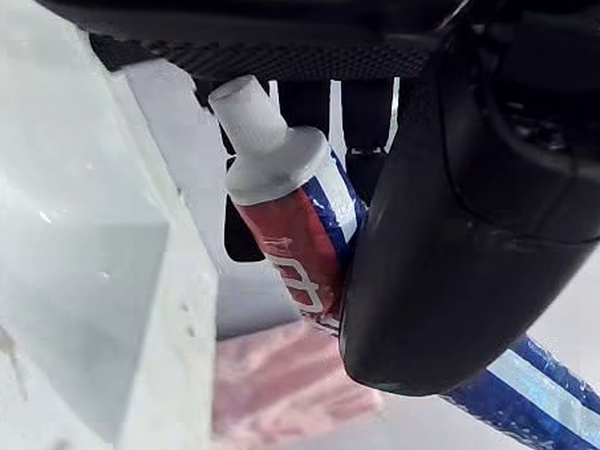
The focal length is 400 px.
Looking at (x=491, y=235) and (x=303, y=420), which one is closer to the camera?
(x=491, y=235)

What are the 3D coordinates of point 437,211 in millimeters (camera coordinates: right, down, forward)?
(19, -2, 53)

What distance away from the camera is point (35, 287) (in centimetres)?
42.7

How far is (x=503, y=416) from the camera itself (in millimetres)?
106

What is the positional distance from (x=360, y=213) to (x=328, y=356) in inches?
29.70

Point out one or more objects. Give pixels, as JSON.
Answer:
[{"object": "white cap", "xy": [246, 117]}]

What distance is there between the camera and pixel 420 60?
65 mm

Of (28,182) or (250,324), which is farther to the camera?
(250,324)

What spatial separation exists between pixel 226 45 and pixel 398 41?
0.029 meters

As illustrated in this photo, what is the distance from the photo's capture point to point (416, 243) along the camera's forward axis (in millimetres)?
58

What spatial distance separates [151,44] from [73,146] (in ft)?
1.489

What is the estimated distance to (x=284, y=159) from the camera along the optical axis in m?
0.083

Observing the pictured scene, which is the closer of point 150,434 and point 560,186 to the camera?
point 560,186

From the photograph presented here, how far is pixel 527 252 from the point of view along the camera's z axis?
0.163ft

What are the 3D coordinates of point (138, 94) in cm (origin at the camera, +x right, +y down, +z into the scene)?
(-20.1, -16.7, 54.9)

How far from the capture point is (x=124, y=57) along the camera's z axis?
1.511 ft

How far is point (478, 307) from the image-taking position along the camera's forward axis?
60mm

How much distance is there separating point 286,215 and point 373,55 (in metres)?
0.036
